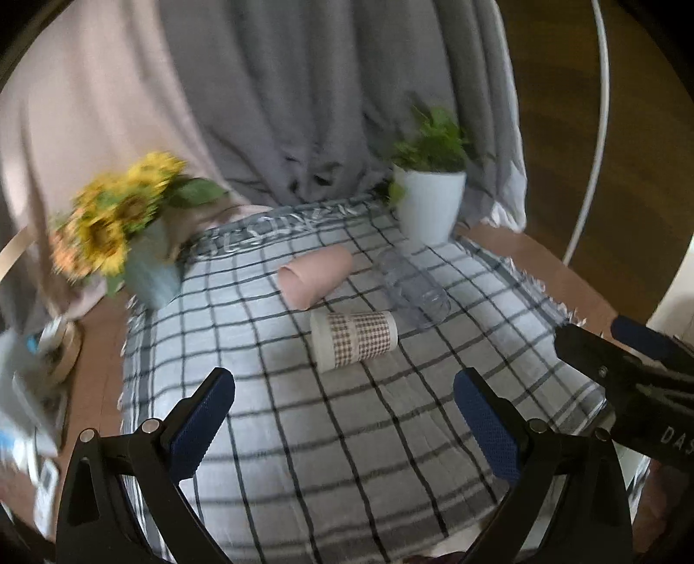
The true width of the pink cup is 6.8 cm.
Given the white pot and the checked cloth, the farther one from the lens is the white pot.
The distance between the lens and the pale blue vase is 37.2 cm.
